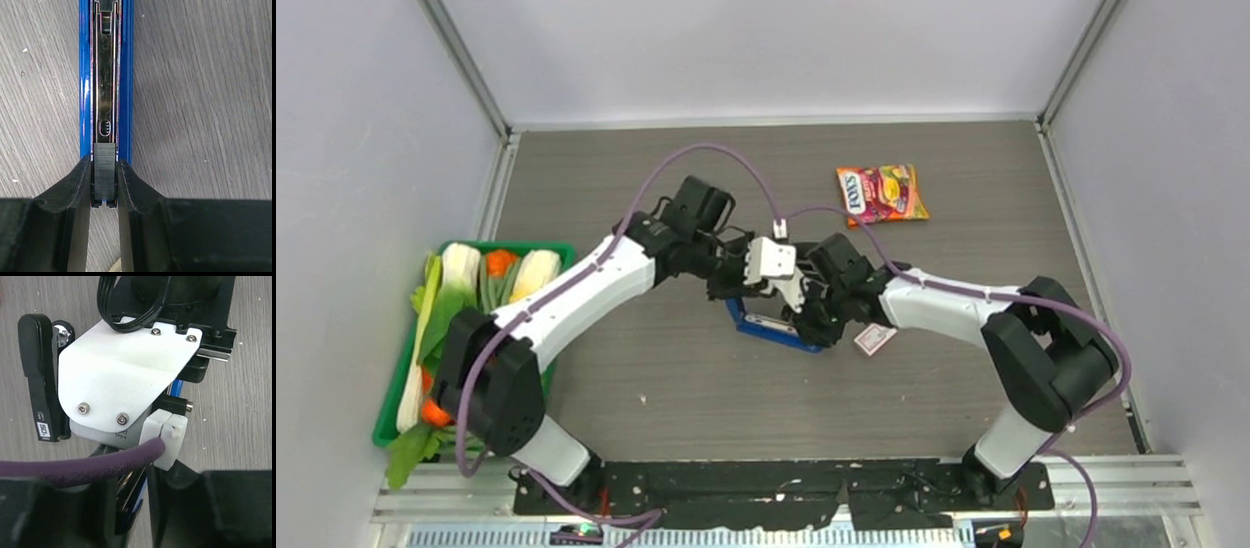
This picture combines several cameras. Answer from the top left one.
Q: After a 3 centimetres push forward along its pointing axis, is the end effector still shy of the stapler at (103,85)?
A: no
